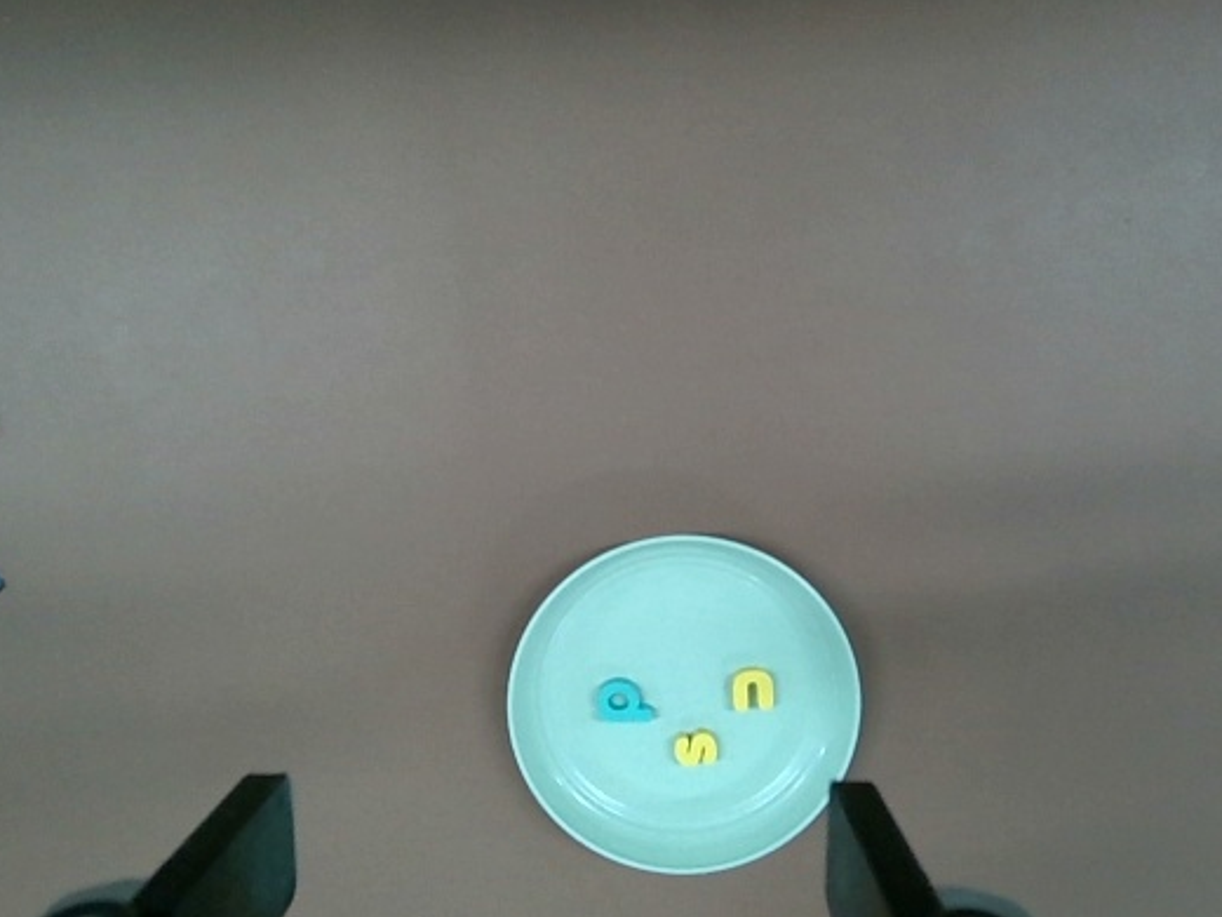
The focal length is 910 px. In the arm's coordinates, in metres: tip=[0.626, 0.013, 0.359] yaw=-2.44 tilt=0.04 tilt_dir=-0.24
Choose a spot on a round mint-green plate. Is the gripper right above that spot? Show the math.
Round mint-green plate: pixel (579, 680)
Spot straight below the gripper: (620, 522)
Gap right in the picture ≈ -0.025 m
Gap up in the picture ≈ -0.092 m
Picture right, in the arm's axes = (cos(yaw), sin(yaw)) = (cos(-2.44), sin(-2.44)) = (-0.764, -0.645)
Picture up, in the arm's axes = (-sin(yaw), cos(yaw)) = (0.645, -0.764)
Move = gap right * picture right + gap up * picture up = -0.025 * (-0.764, -0.645) + (-0.092) * (0.645, -0.764) = (-0.040, 0.086) m
New position = tip + move = (0.626, 0.013) + (-0.040, 0.086) = (0.586, 0.099) m
Length of the move = sqrt((-0.040)^2 + 0.086^2) = 0.095 m
Lined up (within 0.02 m)? 0.095 >= 0.02, so no
